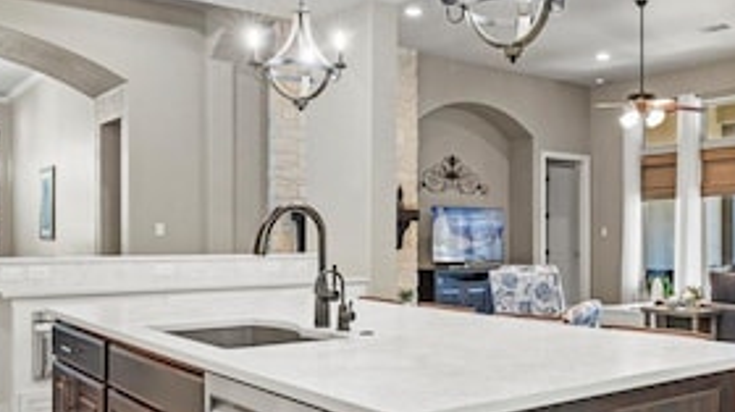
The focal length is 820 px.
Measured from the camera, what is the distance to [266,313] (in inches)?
118

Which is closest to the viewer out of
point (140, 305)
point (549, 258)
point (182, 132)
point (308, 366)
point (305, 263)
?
point (308, 366)

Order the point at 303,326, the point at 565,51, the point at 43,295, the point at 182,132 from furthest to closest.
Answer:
the point at 565,51, the point at 182,132, the point at 43,295, the point at 303,326

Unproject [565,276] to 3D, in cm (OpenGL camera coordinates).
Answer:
(265, -94, -1067)

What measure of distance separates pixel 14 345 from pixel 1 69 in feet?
22.0

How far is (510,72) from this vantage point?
9.77 metres

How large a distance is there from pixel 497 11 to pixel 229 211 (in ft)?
14.9

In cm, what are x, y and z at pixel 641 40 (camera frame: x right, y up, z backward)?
(276, 166, -804)

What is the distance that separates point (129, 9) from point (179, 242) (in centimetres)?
190

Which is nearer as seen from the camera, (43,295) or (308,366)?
(308,366)

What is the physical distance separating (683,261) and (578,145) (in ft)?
6.95

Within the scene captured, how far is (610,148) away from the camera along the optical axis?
1038cm

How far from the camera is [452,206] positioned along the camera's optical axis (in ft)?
32.4

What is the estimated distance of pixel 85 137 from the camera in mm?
8742

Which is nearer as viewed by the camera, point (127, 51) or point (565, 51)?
point (127, 51)

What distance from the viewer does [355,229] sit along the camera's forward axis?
6046 mm

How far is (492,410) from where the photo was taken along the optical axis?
146 centimetres

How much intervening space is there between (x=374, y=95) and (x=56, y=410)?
3293 mm

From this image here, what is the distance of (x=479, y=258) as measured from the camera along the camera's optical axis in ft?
31.9

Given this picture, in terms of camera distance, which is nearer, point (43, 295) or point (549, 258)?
point (43, 295)

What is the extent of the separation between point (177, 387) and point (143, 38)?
17.1 feet

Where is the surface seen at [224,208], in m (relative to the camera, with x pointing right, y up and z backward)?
(-1.16, -0.03, -7.07)

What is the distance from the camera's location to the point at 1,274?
478 cm
